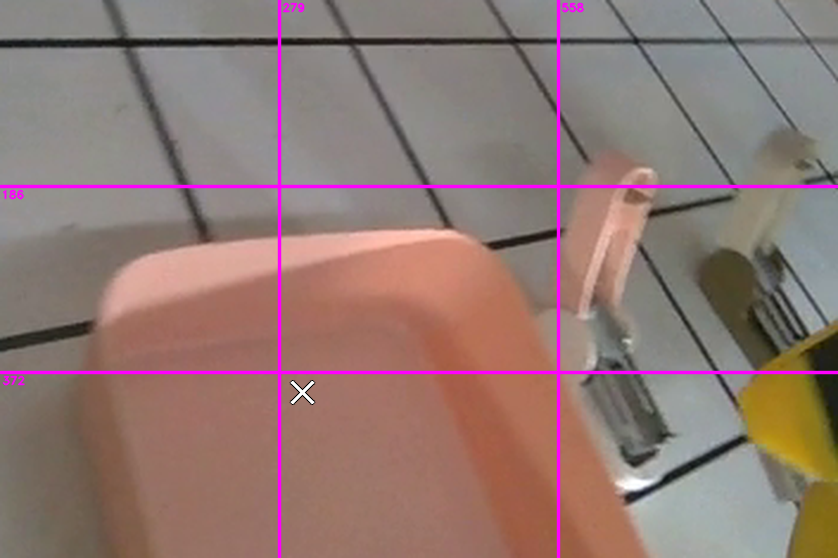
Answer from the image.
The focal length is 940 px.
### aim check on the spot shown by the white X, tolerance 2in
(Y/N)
N.

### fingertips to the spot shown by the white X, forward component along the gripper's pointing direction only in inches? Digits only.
6

